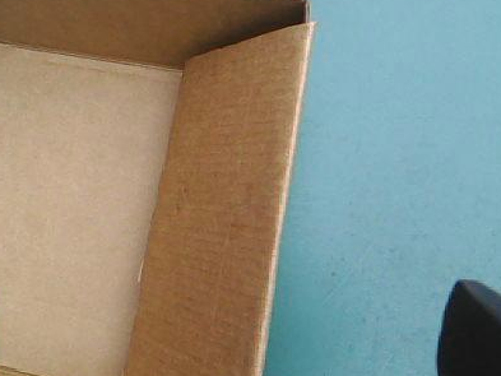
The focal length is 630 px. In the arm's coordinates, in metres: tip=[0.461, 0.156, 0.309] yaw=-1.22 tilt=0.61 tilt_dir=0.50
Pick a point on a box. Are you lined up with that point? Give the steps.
Box: pixel (225, 235)
Where the gripper would land if lowered vertically: (241, 316)
Error right in the picture ≈ -0.008 m
Error up in the picture ≈ 0.033 m
Picture right, in the arm's axes = (cos(yaw), sin(yaw)) = (cos(-1.22), sin(-1.22)) = (0.344, -0.939)
Picture up, in the arm's axes = (-sin(yaw), cos(yaw)) = (0.939, 0.344)
Move = error right × picture right + error up × picture up = -0.008 × (0.344, -0.939) + 0.033 × (0.939, 0.344) = (0.028, 0.019) m
Target = tip + move = (0.461, 0.156) + (0.028, 0.019) = (0.489, 0.175) m
Distance to move = √(0.028² + 0.019²) = 0.034 m
Lined up (within 0.02 m)? 0.034 ≥ 0.02, so no
